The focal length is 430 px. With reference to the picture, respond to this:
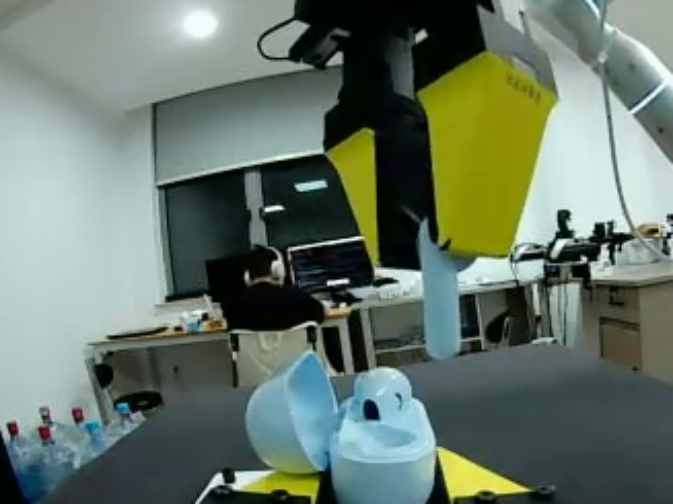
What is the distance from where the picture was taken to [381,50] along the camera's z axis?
118 mm

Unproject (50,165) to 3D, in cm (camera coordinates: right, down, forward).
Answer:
(-178.6, -56.8, 223.8)

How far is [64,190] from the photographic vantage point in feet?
7.818

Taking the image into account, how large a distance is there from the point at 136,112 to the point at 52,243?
1457 mm

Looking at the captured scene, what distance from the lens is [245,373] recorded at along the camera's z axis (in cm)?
188.0

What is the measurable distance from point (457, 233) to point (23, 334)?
246.1 centimetres

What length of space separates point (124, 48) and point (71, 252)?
50.73 inches

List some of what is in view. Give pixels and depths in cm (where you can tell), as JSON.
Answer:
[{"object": "case", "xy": [377, 449]}, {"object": "pale blue earbud", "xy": [437, 303], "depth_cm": 8.9}]

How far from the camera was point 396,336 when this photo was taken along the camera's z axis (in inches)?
109.44

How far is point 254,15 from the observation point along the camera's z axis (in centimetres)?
222.1

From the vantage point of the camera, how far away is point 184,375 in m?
2.766

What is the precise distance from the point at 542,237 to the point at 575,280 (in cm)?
82.0

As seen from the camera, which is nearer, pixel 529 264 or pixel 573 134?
pixel 529 264

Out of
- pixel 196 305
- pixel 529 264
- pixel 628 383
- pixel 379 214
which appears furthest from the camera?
pixel 196 305

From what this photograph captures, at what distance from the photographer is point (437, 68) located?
0.082 meters

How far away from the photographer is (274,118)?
10.225ft

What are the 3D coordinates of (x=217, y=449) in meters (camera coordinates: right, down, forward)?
(-0.139, 0.218, 0.440)

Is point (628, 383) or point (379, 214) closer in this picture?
point (379, 214)
